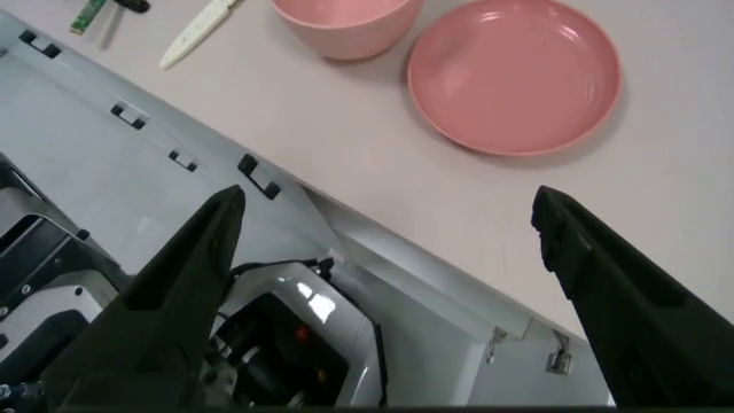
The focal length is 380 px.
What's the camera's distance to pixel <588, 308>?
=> ~9.4 cm
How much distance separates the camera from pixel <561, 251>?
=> ~10.7 cm
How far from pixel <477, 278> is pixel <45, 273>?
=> ~41.2 cm
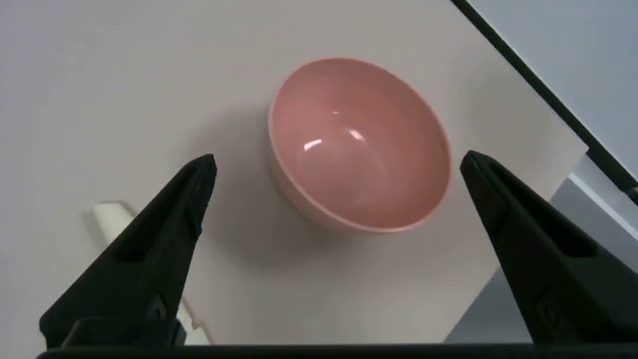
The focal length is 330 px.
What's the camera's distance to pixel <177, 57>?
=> ~30.8 cm
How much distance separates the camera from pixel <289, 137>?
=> ~28.0 cm
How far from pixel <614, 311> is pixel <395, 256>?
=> ~23.2 cm
